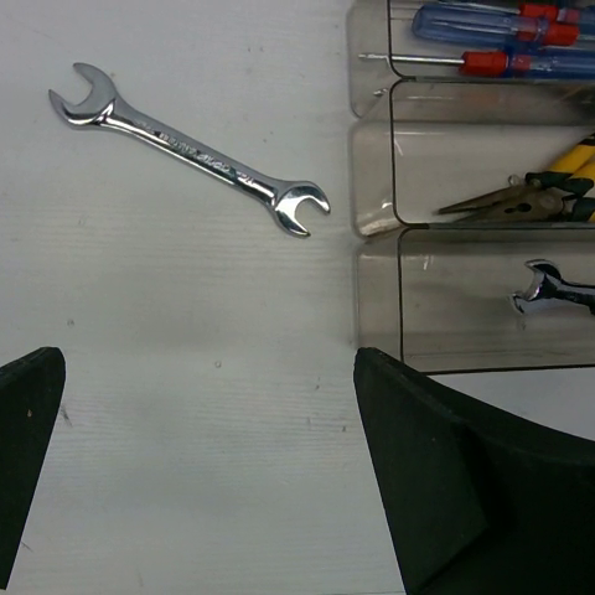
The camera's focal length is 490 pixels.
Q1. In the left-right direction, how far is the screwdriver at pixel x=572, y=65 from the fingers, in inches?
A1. 8.9 inches to the right, roughly.

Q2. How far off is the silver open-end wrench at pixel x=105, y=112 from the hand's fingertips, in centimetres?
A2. 20.4 centimetres, roughly.

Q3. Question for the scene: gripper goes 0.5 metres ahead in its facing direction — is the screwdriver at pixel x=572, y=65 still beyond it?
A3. no

